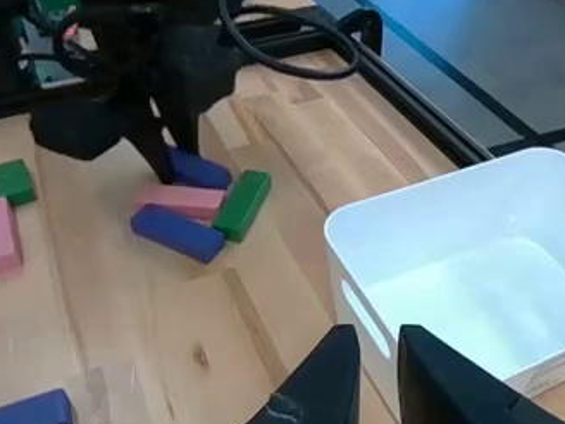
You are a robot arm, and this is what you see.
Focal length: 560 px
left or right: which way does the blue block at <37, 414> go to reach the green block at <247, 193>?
Right.
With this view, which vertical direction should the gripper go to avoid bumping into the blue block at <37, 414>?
Up.
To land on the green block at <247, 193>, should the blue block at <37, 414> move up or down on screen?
Up.
